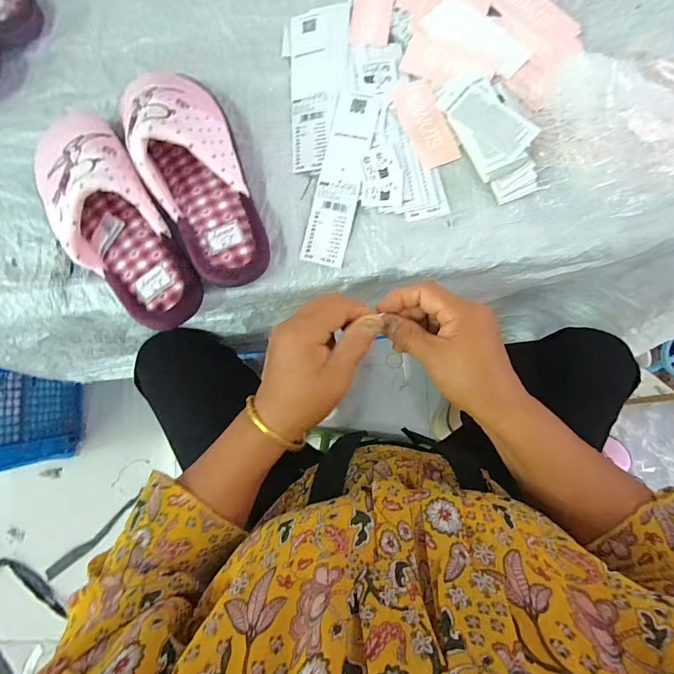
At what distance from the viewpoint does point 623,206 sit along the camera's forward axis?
36.1cm

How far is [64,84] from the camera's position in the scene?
0.425 metres

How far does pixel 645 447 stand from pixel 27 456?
1.306 metres

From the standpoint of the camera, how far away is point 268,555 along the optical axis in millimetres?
245

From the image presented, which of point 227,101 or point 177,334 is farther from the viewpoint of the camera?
point 177,334

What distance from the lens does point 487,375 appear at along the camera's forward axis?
28.7 cm

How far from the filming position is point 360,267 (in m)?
0.384

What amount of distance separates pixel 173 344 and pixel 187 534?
12.02 inches

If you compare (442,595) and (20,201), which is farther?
(20,201)

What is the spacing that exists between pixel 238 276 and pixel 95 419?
776 millimetres

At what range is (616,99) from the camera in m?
0.335

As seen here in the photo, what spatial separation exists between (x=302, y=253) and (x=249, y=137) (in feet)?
0.489

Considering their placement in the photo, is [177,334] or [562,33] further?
[177,334]

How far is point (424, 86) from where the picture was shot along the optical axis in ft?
1.308

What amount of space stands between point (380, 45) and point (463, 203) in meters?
0.199

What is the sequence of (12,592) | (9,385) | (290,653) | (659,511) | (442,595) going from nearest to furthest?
(290,653) → (442,595) → (659,511) → (9,385) → (12,592)

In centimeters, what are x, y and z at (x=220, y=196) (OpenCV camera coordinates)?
(-11.5, -13.9, 37.2)

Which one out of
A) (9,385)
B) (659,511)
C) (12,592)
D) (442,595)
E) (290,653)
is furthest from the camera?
(12,592)

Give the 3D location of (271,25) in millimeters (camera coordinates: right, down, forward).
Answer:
(-74, -354, 426)

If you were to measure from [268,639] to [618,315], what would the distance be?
585 mm

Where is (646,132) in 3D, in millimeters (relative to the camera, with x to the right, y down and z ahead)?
(284, -187, 344)

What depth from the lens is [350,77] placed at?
40.0 cm

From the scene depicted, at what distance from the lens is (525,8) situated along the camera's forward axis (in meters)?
0.402
